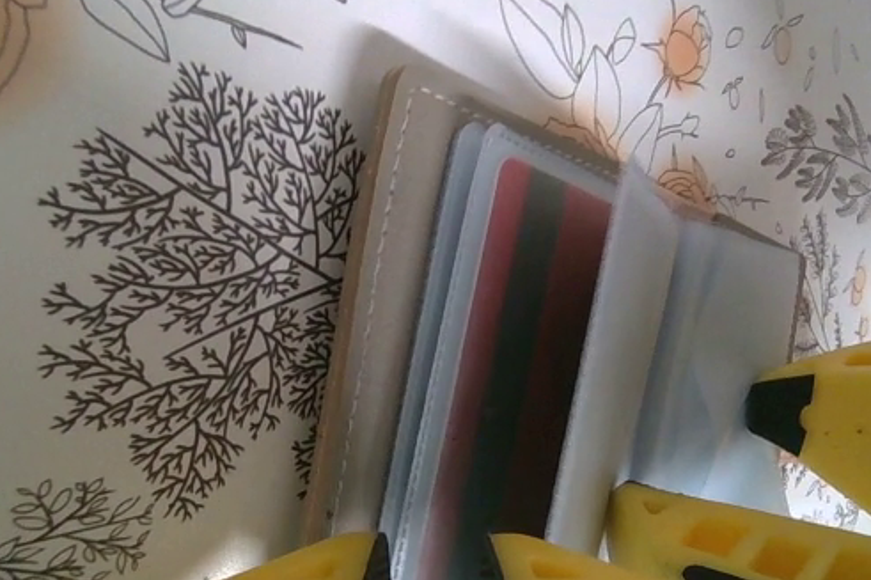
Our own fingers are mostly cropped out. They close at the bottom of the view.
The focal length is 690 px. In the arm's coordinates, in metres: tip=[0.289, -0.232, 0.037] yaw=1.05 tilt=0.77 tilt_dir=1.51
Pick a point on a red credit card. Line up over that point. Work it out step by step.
Red credit card: at (508, 346)
Going straight down, the gripper lands at: (374, 529)
Gap right in the image ≈ 0.027 m
Gap up in the image ≈ 0.025 m
Image right, in the arm's axes = (cos(yaw), sin(yaw)) = (cos(1.05), sin(1.05)) = (0.498, 0.867)
Image up, in the arm's axes = (-sin(yaw), cos(yaw)) = (-0.867, 0.498)
Move = gap right × image right + gap up × image up = 0.027 × (0.498, 0.867) + 0.025 × (-0.867, 0.498) = (-0.008, 0.036) m
New position = tip + move = (0.289, -0.232) + (-0.008, 0.036) = (0.281, -0.196) m
Distance to move = √((-0.008)² + 0.036²) = 0.037 m
Lined up already (within 0.02 m)? 0.037 ≥ 0.02, so no
